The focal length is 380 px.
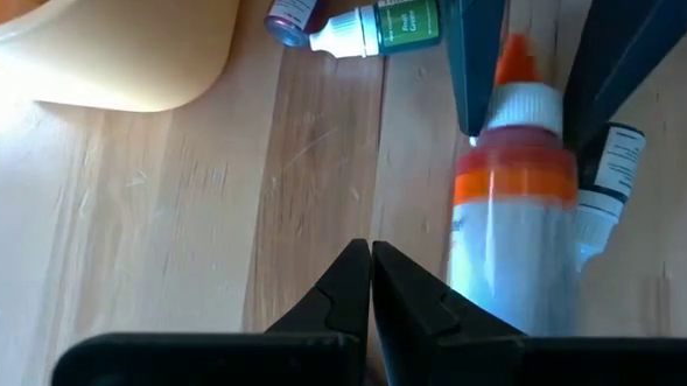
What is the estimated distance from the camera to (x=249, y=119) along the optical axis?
0.512 ft

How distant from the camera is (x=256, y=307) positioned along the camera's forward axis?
0.474 ft

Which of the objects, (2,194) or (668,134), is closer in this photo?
(668,134)

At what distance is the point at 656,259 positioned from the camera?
0.424 ft

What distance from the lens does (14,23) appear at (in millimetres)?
81

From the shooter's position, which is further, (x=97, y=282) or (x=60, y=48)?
(x=97, y=282)

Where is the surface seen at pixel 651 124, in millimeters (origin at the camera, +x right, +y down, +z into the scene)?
(111, -25, 136)

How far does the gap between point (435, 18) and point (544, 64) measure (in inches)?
1.85

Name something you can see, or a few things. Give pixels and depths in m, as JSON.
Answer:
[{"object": "green bottle", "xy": [391, 27], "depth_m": 0.136}]

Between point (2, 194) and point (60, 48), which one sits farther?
point (2, 194)

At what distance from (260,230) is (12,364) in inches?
4.68

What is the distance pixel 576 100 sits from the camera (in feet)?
0.369

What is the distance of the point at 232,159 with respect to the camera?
154mm

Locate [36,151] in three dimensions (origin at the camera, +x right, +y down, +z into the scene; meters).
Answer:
(-0.138, -0.019, 0.167)

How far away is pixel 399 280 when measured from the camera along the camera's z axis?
0.080m

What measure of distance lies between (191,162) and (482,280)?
120mm

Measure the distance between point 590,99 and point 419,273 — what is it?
2.97 inches

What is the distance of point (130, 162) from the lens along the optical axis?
0.160 m
